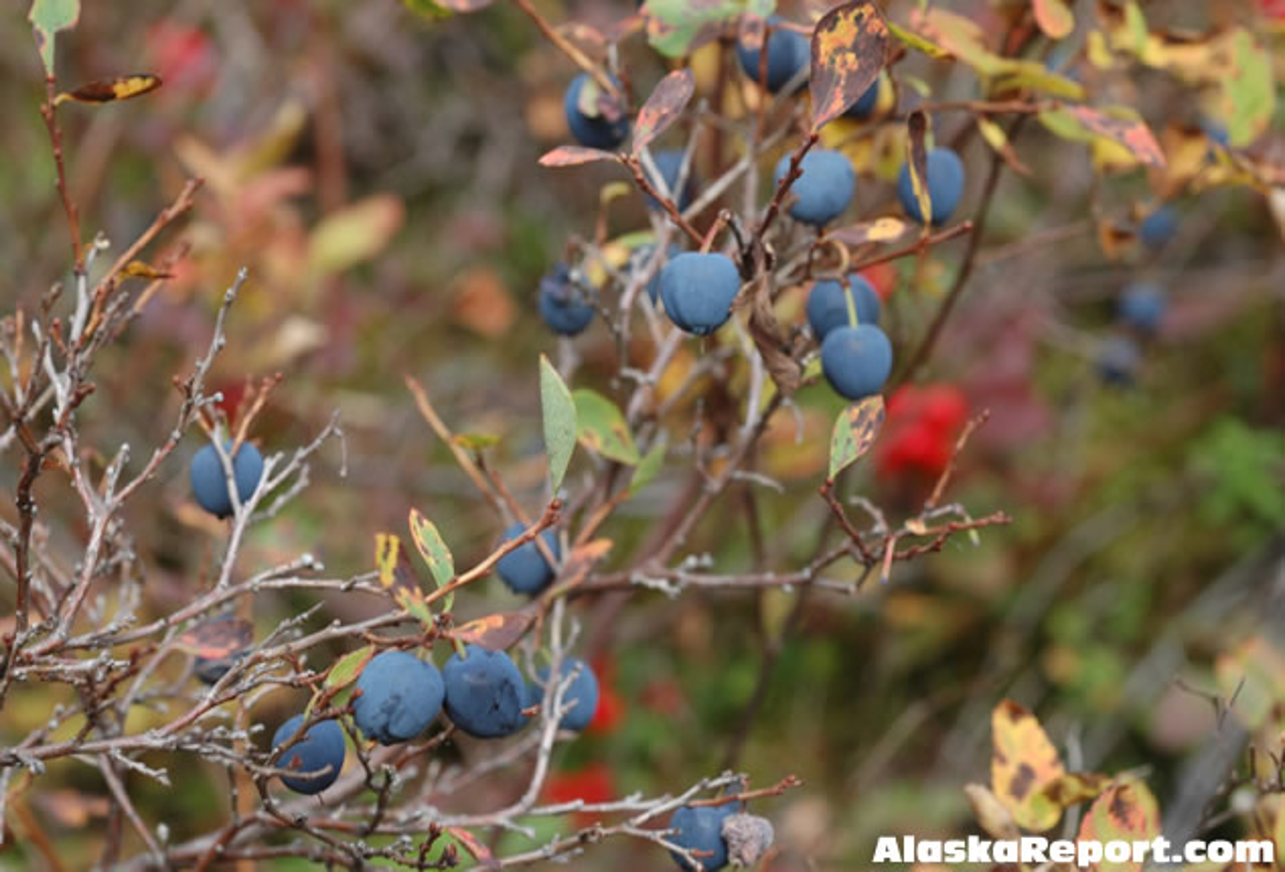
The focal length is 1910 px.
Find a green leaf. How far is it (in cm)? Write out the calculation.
Location: (556, 420)
Opposite edges: (544, 355), (560, 485)
Size in the image = √((560 − 544)² + (485 − 355)²) = 131 px
Actual size ≈ 1.3 cm
Depth = focal length × actual size / size in the image = 1910 × 1.3 / 131 = 19.0 cm
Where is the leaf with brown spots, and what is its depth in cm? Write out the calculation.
Location: (1024, 767)
Opposite edges: (1008, 700), (1038, 832)
Size in the image = √((1038 − 1008)² + (832 − 700)²) = 135 px
Actual size ≈ 1.7 cm
Depth = focal length × actual size / size in the image = 1910 × 1.7 / 135 = 24.1 cm
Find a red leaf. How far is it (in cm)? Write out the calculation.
Location: (663, 106)
Opposite edges: (635, 153), (690, 69)
Size in the image = √((690 − 635)² + (153 − 69)²) = 100 px
Actual size ≈ 1.1 cm
Depth = focal length × actual size / size in the image = 1910 × 1.1 / 100 = 21.0 cm
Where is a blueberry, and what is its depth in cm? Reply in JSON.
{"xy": [398, 696], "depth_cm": 19.3}
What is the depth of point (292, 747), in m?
0.201
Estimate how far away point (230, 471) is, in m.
0.220
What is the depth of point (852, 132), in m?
0.256
